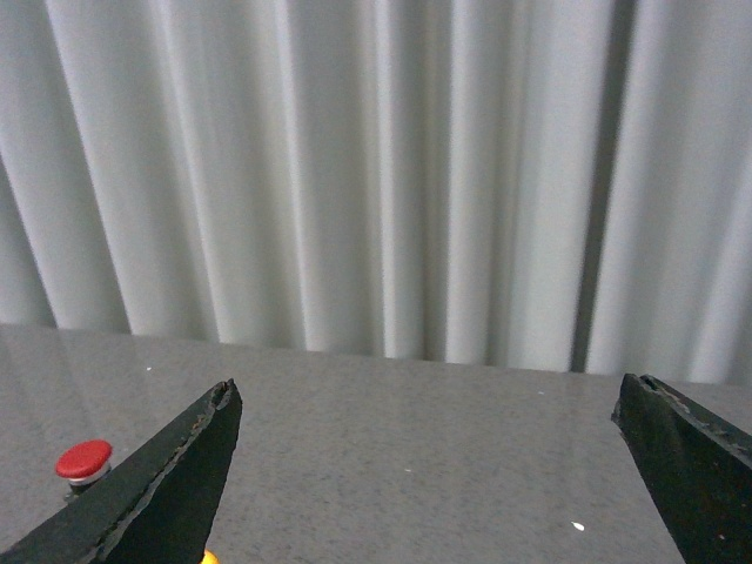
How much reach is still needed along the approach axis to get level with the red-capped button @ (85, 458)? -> 172 mm
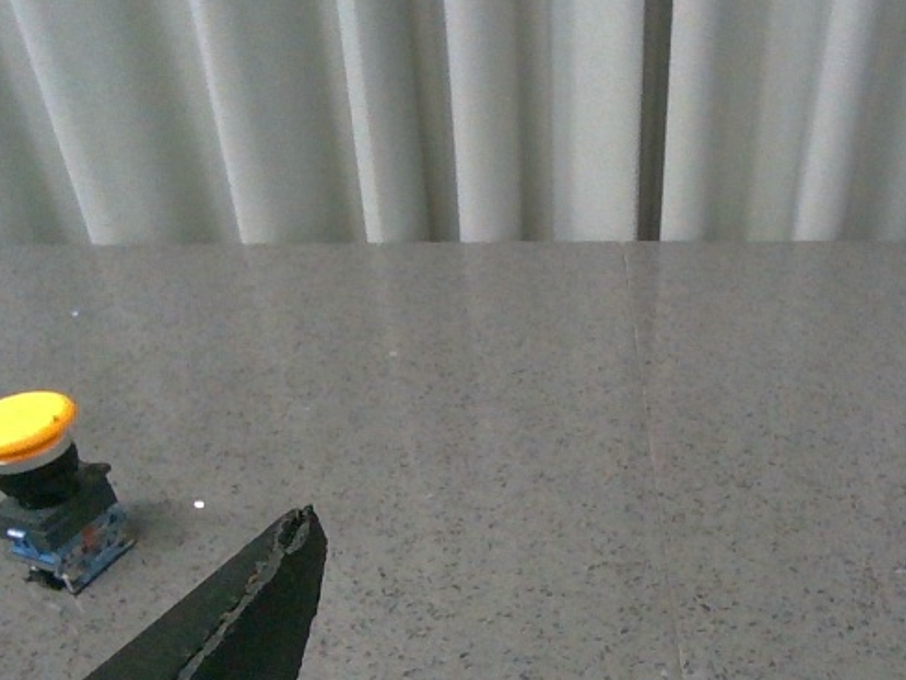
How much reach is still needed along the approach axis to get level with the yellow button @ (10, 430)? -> 145 mm
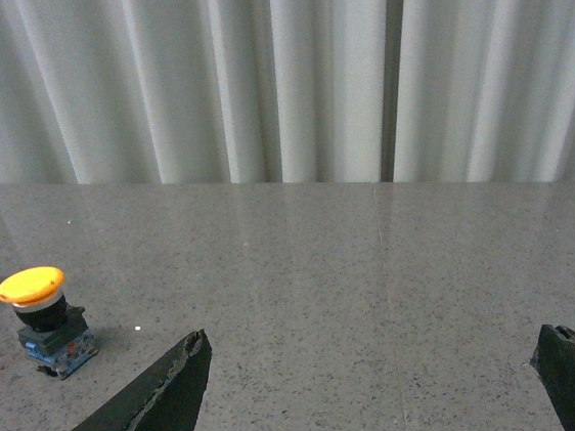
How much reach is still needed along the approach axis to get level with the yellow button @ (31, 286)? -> 144 mm
